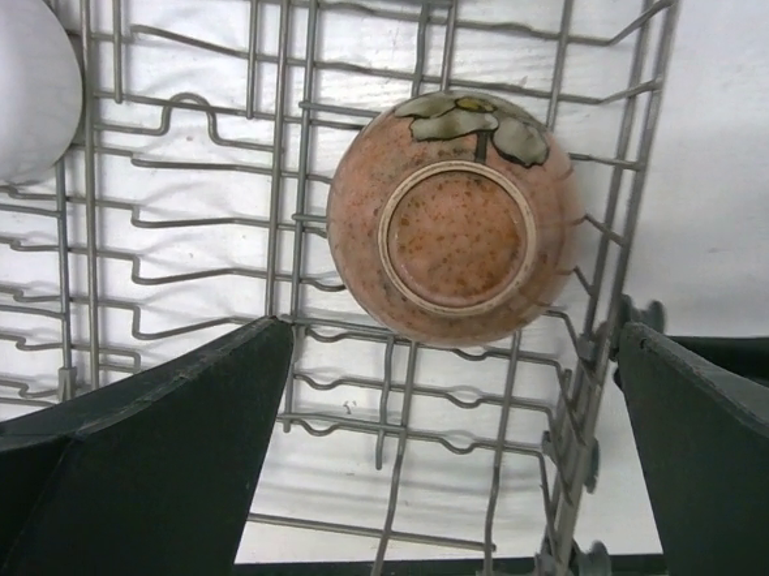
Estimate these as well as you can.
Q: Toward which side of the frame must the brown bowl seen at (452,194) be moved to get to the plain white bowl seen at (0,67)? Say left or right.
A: left
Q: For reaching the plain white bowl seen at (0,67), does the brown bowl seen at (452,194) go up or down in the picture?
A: up
